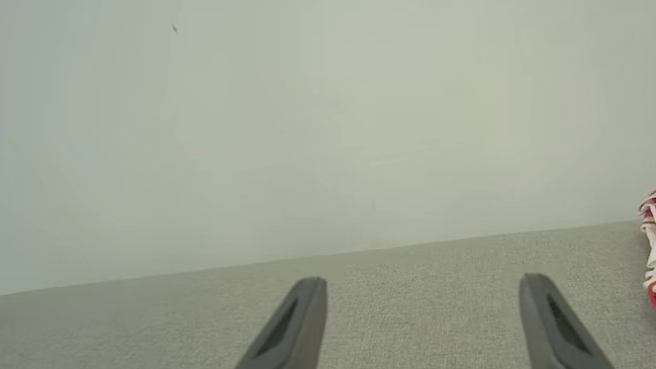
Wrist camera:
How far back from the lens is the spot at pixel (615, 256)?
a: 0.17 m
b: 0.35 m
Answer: b: 0.35 m
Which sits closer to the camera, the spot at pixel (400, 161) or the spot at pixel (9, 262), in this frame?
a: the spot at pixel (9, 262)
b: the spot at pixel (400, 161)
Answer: b: the spot at pixel (400, 161)
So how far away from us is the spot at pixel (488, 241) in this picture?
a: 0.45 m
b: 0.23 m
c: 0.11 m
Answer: a: 0.45 m
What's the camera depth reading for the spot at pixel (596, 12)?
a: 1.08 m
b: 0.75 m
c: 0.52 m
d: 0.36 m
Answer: c: 0.52 m
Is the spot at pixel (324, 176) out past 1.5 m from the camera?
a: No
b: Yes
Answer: a: No
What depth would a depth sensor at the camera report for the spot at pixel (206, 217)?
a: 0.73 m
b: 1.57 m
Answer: a: 0.73 m
